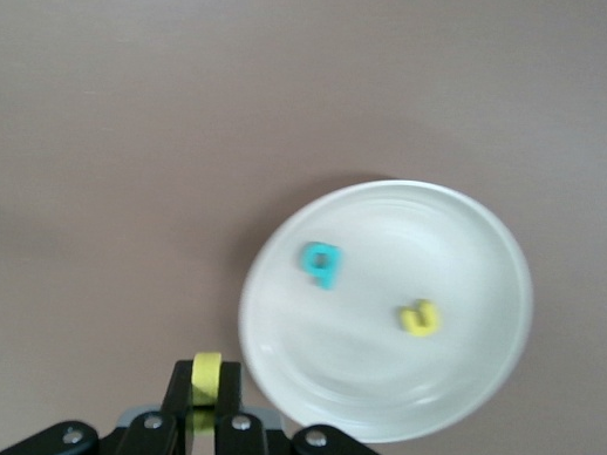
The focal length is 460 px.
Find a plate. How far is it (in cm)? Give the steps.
Pixel: (387, 298)
Edges: (240, 311), (531, 311)
Apparent size = 531 − 240 = 291 px
Actual size ≈ 20.0 cm
Distance from the camera = focal length × actual size / apparent size = 460 × 20.0 / 291 = 31.6 cm
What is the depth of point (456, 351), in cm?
33.5
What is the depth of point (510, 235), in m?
0.324
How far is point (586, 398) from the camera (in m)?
0.354
